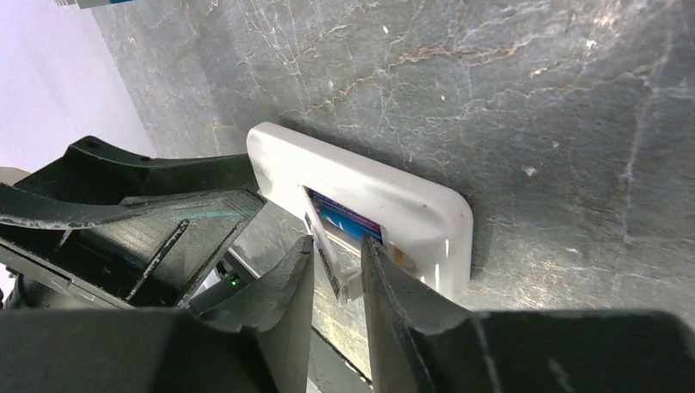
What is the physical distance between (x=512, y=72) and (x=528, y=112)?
0.011m

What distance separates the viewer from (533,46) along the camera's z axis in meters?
0.089

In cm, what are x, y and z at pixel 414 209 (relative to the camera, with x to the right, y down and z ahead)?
(2.2, 0.4, 12.4)

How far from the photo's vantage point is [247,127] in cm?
23.9

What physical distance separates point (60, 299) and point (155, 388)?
218mm

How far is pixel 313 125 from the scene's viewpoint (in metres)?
0.178

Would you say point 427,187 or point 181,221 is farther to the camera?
point 181,221

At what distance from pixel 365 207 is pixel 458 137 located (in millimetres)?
43

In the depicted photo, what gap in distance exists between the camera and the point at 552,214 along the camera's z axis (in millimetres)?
106

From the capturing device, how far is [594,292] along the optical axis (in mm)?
107

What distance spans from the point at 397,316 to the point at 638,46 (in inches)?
2.83

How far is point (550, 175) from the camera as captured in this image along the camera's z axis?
0.101 meters

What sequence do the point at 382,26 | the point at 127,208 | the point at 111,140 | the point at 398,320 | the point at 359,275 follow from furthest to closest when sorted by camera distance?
the point at 111,140
the point at 127,208
the point at 359,275
the point at 382,26
the point at 398,320

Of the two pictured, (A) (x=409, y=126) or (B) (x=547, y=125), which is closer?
(B) (x=547, y=125)

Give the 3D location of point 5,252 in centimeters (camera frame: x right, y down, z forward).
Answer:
(-15.7, 2.6, 16.7)

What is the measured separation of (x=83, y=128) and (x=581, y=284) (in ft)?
2.036

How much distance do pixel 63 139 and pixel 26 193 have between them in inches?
16.93

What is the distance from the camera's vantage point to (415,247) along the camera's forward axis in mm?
129

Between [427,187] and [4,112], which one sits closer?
[427,187]

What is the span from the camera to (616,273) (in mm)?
99

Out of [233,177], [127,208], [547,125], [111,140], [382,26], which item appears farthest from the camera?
[111,140]

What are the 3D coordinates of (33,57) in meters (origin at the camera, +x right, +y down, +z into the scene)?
(-0.394, -0.175, 0.459)

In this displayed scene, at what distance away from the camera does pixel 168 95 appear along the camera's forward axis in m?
0.340
